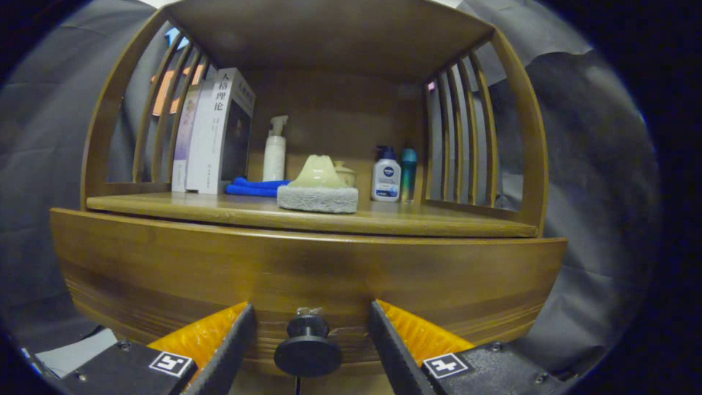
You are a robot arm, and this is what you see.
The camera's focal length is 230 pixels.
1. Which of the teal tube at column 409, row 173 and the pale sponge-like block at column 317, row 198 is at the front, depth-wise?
pale sponge-like block
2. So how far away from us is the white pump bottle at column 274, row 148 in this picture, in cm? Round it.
45
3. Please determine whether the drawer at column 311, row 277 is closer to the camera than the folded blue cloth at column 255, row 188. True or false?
true
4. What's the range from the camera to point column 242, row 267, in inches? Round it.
5
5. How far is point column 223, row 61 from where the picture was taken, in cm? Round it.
41
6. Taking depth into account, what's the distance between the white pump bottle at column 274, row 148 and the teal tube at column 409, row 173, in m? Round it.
0.30
